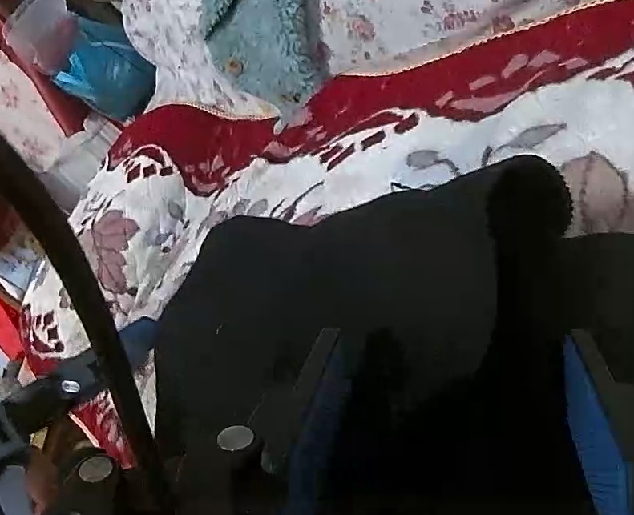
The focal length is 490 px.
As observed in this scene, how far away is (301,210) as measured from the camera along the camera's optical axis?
385 millimetres

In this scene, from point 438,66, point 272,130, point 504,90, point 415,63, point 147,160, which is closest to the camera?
point 504,90

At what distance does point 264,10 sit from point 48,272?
0.586m

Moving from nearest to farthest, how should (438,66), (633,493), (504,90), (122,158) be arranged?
(633,493) → (504,90) → (438,66) → (122,158)

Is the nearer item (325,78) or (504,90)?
(504,90)

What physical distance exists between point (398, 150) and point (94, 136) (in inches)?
58.88

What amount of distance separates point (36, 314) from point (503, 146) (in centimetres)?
77.8

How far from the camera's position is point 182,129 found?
2.520ft

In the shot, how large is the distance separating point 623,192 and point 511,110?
109mm

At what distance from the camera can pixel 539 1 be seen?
1.091ft

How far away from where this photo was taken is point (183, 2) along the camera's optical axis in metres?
0.766

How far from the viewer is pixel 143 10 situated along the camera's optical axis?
0.873 m

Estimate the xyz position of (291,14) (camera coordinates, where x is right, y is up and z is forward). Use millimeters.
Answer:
(-40, 267, 506)

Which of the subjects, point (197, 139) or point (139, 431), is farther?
point (197, 139)

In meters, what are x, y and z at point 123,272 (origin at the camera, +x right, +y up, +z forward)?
(-0.289, -0.026, 0.695)

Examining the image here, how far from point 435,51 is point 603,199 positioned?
0.318 meters

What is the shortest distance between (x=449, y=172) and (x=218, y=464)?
0.234 meters

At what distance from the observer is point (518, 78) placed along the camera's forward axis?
0.293m

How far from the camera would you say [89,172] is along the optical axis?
1611mm

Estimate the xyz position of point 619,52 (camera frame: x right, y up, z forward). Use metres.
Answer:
(0.175, 0.123, 0.235)

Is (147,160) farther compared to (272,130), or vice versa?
(147,160)

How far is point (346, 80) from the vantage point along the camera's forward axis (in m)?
0.530

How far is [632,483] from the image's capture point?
61mm
